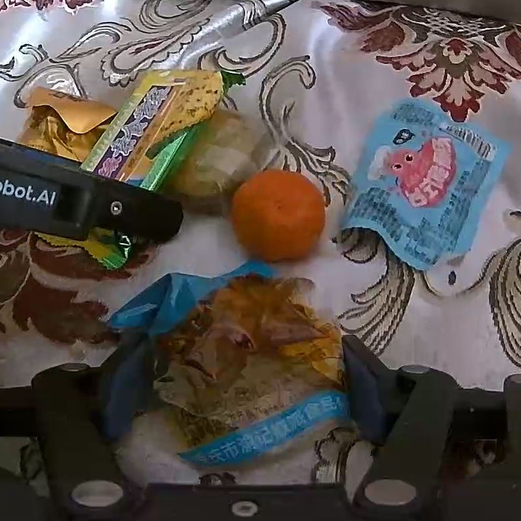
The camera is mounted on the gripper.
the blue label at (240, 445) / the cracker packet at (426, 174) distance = 149 millimeters.
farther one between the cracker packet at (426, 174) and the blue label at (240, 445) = The cracker packet.
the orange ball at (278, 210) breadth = 38 millimeters.
